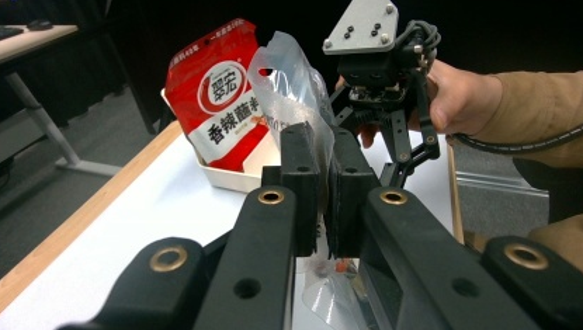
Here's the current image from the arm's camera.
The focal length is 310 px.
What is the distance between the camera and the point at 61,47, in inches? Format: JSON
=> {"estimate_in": 46.3}
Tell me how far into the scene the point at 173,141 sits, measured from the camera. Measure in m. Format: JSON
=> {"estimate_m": 0.652}
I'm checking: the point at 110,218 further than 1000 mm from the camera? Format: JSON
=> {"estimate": false}
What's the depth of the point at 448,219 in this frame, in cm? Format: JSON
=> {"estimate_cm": 39.6}
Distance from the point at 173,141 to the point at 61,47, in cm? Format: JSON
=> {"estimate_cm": 92.3}
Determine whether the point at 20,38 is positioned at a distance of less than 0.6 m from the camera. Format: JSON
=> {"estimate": false}
